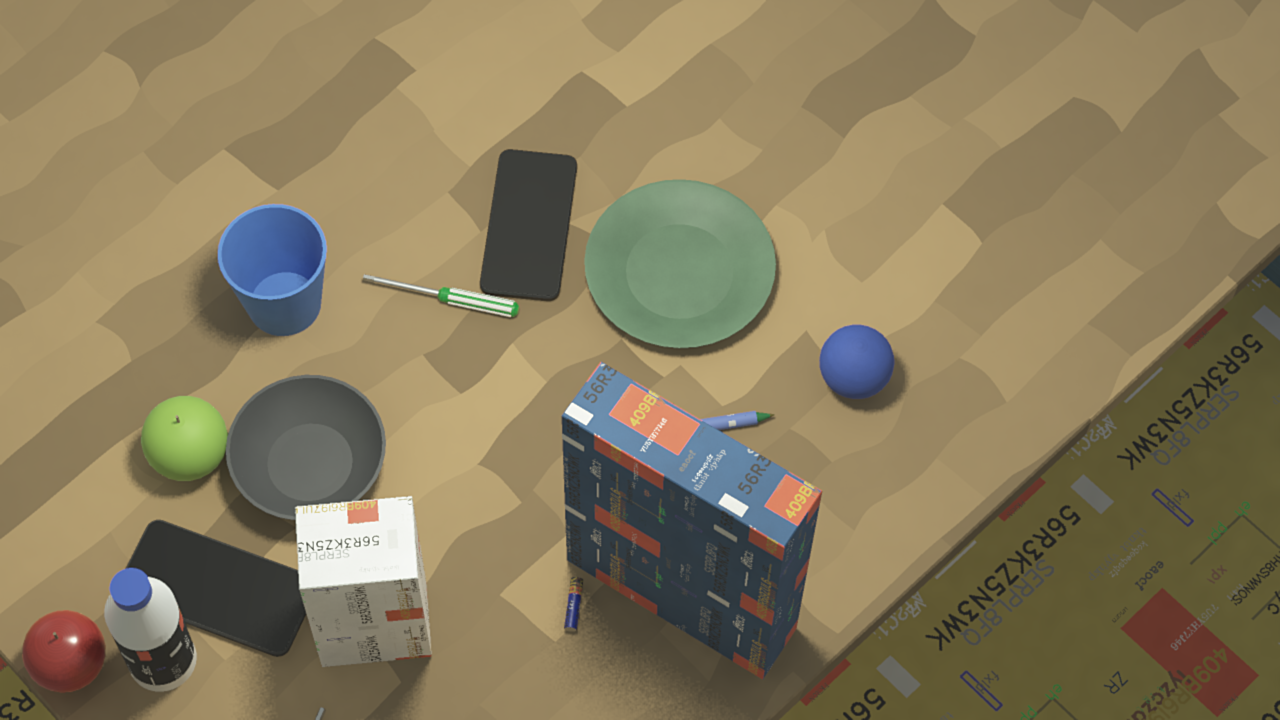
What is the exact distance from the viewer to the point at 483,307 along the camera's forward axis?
2.23 meters

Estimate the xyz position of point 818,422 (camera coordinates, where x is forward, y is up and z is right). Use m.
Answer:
(2.195, -0.053, 0.151)

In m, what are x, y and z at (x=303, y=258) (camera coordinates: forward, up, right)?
(2.223, 0.087, -0.288)

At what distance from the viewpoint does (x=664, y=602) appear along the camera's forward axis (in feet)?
6.83

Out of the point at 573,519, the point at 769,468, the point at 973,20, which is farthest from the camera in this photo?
the point at 973,20

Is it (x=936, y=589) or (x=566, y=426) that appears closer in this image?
(x=566, y=426)

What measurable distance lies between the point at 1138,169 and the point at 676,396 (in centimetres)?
46.9

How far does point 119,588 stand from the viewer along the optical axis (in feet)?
6.40

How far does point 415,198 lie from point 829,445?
1.404ft

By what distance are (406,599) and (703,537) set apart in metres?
0.24

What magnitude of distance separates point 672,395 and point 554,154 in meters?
0.25

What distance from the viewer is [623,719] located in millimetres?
2078

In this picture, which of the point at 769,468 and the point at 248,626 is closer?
the point at 769,468

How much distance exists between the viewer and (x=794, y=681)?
2093 millimetres

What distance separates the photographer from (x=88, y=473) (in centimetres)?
216.7

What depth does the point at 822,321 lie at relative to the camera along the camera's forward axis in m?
2.24

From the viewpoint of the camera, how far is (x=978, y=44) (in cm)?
236.5

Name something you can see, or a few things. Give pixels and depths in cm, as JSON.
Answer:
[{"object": "ball", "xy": [856, 361], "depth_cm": 215.4}, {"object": "battery", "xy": [573, 604], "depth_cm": 210.9}]
